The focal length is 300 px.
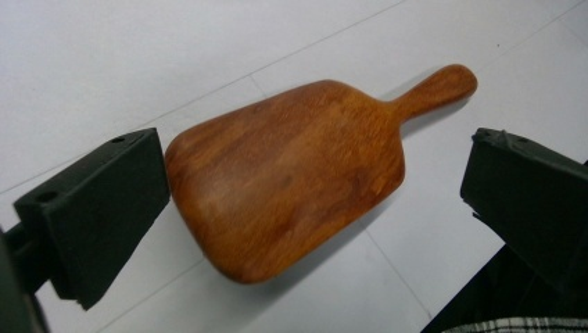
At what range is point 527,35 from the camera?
28.3 centimetres

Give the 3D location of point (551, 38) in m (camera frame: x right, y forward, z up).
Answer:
(0.247, 0.287, 0.123)

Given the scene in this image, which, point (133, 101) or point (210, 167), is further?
point (133, 101)

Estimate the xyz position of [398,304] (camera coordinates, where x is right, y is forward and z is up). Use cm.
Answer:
(6.3, 18.1, -8.3)

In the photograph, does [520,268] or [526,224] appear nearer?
[526,224]

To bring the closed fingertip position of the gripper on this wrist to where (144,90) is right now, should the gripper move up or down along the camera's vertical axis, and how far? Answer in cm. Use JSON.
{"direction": "up", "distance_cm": 4.6}

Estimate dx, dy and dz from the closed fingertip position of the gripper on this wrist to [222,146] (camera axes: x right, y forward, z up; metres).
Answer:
(-0.039, 0.036, 0.005)

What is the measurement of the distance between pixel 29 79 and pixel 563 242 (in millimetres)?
271

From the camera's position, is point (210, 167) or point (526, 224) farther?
point (210, 167)

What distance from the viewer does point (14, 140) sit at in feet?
0.58

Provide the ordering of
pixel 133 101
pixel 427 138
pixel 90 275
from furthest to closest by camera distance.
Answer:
pixel 427 138, pixel 133 101, pixel 90 275

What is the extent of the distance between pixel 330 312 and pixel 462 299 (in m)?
0.09

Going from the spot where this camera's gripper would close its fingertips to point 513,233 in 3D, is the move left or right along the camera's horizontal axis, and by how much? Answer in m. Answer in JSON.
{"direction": "right", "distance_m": 0.052}

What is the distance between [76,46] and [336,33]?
7.48 inches

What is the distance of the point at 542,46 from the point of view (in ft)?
0.92

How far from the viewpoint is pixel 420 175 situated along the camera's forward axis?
0.702 ft

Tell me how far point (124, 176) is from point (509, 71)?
31.2 centimetres

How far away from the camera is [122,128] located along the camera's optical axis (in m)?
0.19

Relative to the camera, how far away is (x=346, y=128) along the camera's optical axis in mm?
168

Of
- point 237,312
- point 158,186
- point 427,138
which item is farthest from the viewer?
point 427,138

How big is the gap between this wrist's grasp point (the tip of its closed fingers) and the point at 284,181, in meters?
0.04

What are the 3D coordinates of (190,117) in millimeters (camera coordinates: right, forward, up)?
(-69, 201, 33)

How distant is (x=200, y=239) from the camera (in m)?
0.13

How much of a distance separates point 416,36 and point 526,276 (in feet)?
0.66

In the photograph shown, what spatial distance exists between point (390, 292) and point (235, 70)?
18.2 centimetres

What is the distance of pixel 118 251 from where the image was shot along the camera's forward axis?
7.2 centimetres

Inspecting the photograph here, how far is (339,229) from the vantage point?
0.497 feet
